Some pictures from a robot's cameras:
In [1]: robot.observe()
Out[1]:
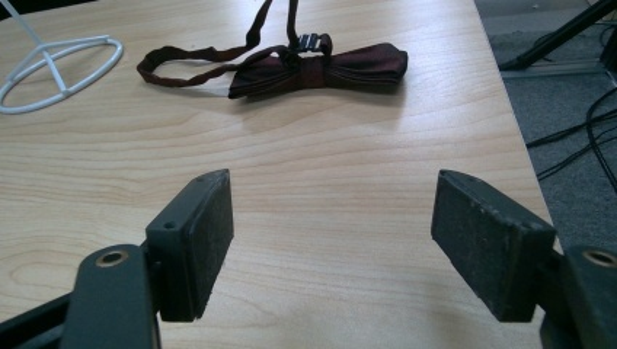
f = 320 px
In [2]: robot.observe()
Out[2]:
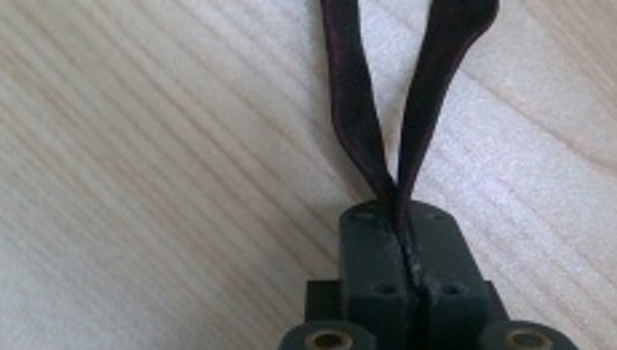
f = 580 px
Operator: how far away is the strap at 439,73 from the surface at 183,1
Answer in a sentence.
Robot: From the surface at 183,1 to the strap at 439,73 it is 2 inches.
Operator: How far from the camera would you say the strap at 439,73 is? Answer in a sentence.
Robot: The camera depth at the strap at 439,73 is 4 inches.
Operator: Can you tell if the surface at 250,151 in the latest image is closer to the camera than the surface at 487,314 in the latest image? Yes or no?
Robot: no
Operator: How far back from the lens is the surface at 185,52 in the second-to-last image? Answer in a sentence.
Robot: The range from the camera to the surface at 185,52 in the second-to-last image is 12 inches.
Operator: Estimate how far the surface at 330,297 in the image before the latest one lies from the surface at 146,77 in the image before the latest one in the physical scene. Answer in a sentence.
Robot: As the crow flies, the surface at 146,77 in the image before the latest one to the surface at 330,297 in the image before the latest one is 10 inches.
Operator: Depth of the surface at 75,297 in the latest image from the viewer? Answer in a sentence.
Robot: From where the picture was taken, the surface at 75,297 in the latest image is about 4 inches away.
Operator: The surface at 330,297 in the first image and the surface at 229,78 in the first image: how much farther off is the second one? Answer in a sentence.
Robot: With the surface at 330,297 in the first image set to zero depth, the surface at 229,78 in the first image sits at 5 inches.
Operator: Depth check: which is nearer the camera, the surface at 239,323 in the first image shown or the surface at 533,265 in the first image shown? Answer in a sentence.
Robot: Weighing the surface at 239,323 in the first image shown against the surface at 533,265 in the first image shown for camera distance, the nearer is the surface at 533,265 in the first image shown.
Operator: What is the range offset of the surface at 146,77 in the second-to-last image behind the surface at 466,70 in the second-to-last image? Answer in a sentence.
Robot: From the viewpoint, the surface at 146,77 in the second-to-last image is farther than the surface at 466,70 in the second-to-last image by approximately 3 inches.
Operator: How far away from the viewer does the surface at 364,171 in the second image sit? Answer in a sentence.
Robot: Seen from the camera, the surface at 364,171 in the second image lies at a depth of 3 inches.
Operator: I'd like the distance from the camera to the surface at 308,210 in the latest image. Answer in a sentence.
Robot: The surface at 308,210 in the latest image is at a depth of 4 inches.
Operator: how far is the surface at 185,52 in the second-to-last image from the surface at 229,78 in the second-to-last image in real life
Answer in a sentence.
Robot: The vector from the surface at 229,78 in the second-to-last image to the surface at 185,52 in the second-to-last image has a length of 3 inches.
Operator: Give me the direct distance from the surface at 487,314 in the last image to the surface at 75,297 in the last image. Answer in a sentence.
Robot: A straight line from the surface at 487,314 in the last image to the surface at 75,297 in the last image would be 3 inches long.
